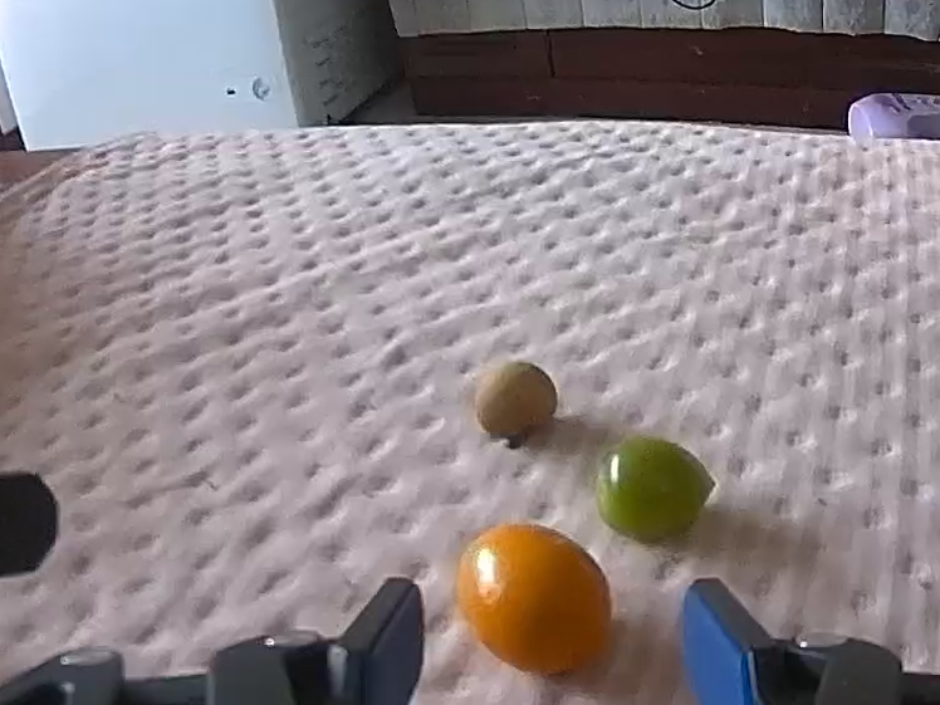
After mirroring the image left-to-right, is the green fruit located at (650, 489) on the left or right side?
Left.
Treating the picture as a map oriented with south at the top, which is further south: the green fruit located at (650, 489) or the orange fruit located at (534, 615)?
The green fruit.
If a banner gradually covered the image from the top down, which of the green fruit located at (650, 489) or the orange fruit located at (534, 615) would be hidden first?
The green fruit.
